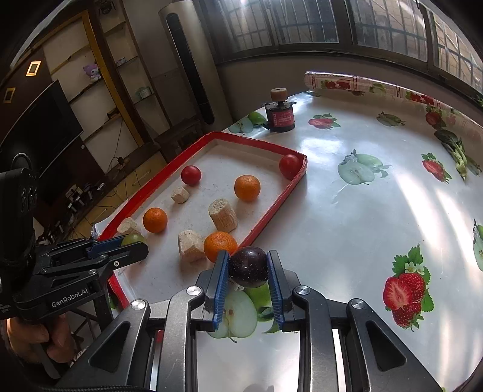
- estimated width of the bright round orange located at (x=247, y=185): 34 millimetres
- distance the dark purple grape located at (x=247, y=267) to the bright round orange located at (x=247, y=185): 138 millimetres
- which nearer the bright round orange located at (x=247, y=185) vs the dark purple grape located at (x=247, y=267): the dark purple grape
